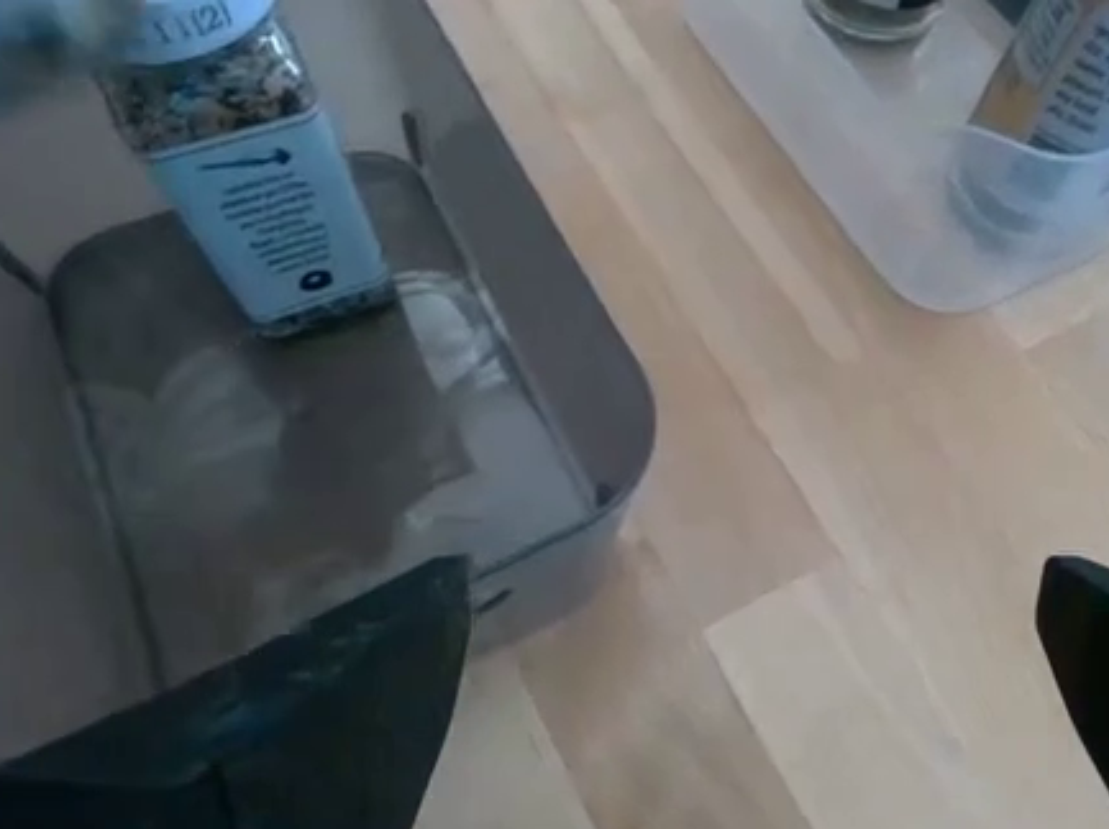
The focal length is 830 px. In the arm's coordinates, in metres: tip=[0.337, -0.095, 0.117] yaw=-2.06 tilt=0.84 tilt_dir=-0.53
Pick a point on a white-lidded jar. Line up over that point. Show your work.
White-lidded jar: pixel (208, 88)
Where the gripper would land: (693, 747)
Offset right in the picture ≈ -0.109 m
Offset up in the picture ≈ 0.118 m
Picture right, in the arm's axes = (cos(yaw), sin(yaw)) = (cos(-2.06), sin(-2.06)) = (-0.470, -0.883)
Picture up, in the arm's axes = (-sin(yaw), cos(yaw)) = (0.883, -0.470)
Move = offset right · picture right + offset up · picture up = -0.109 · (-0.470, -0.883) + 0.118 · (0.883, -0.470) = (0.155, 0.041) m
New position = tip + move = (0.337, -0.095) + (0.155, 0.041) = (0.492, -0.054) m
Length of the move = √(0.155² + 0.041²) = 0.160 m
Lined up before the move (within 0.02 m)? 0.160 ≥ 0.02, so no
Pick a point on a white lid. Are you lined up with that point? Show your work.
White lid: pixel (170, 37)
Where the gripper would land: (693, 747)
Offset right in the picture ≈ -0.112 m
Offset up in the picture ≈ 0.119 m
Picture right, in the arm's axes = (cos(yaw), sin(yaw)) = (cos(-2.06), sin(-2.06)) = (-0.470, -0.883)
Picture up, in the arm's axes = (-sin(yaw), cos(yaw)) = (0.883, -0.470)
Move = offset right · picture right + offset up · picture up = -0.112 · (-0.470, -0.883) + 0.119 · (0.883, -0.470) = (0.158, 0.043) m
New position = tip + move = (0.337, -0.095) + (0.158, 0.043) = (0.495, -0.052) m
Length of the move = √(0.158² + 0.043²) = 0.164 m
Lined up (within 0.02 m)? 0.164 ≥ 0.02, so no
